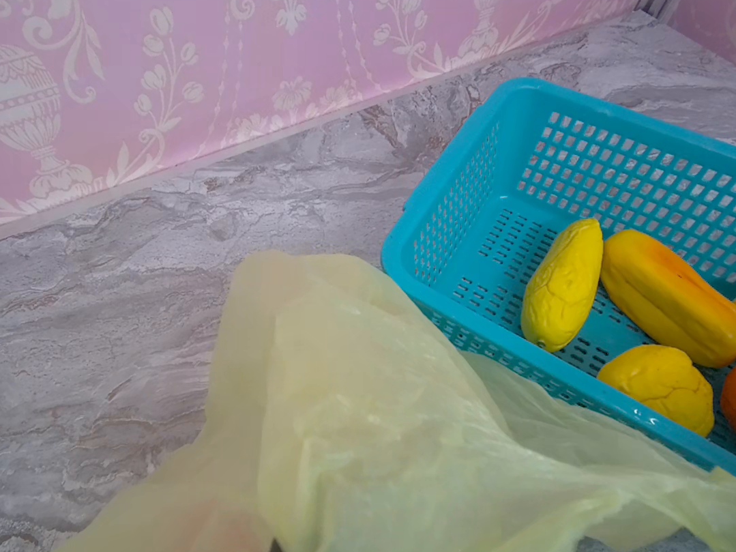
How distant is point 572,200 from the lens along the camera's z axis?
19.16 inches

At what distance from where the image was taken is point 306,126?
0.56 metres

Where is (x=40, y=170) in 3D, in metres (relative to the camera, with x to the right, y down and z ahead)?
(-0.346, -0.104, 0.442)

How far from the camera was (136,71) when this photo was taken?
0.43 meters

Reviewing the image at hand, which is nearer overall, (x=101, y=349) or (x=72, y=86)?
(x=101, y=349)

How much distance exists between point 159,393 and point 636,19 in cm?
80.3

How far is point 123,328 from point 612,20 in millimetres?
770

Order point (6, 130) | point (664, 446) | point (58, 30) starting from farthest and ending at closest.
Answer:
point (6, 130) → point (58, 30) → point (664, 446)

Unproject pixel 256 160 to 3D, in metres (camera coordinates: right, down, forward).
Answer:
(-0.131, -0.124, 0.520)

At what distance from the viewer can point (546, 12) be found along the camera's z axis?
69.0 centimetres

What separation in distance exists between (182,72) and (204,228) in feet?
0.50

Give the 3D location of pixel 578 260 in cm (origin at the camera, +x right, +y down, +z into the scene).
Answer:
(17.5, -1.1, 42.5)

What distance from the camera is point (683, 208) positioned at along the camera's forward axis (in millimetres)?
449

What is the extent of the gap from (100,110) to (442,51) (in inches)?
16.92

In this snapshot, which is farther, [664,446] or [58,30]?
[58,30]

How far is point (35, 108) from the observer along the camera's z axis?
402 mm

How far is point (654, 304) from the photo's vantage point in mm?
420

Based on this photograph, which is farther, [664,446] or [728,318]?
[728,318]

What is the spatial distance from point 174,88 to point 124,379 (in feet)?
0.94

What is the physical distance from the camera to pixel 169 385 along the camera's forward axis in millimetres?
363

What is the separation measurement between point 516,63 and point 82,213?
1.881ft

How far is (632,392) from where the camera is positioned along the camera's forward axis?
34.4cm

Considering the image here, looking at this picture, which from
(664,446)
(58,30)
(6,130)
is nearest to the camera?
(664,446)
